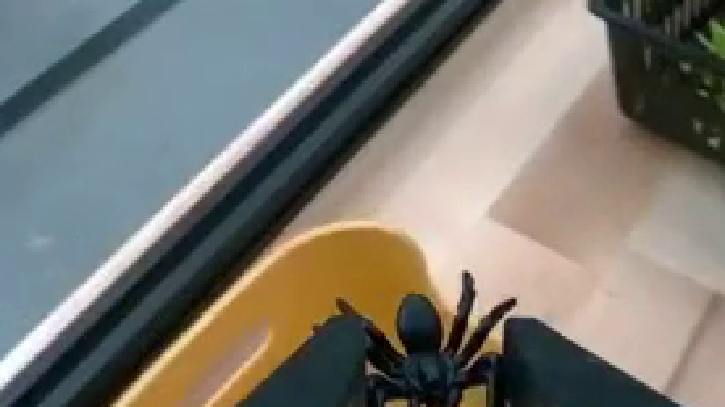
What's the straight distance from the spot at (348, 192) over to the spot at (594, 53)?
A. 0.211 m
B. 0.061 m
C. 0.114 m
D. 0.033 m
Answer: C. 0.114 m
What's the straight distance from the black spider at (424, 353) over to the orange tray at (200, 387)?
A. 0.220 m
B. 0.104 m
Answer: B. 0.104 m
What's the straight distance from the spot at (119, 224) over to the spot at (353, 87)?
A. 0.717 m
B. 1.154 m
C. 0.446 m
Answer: B. 1.154 m
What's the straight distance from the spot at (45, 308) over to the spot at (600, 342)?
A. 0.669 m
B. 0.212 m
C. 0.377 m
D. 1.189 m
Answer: D. 1.189 m
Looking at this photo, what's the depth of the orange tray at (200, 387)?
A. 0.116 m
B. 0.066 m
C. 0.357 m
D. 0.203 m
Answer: D. 0.203 m
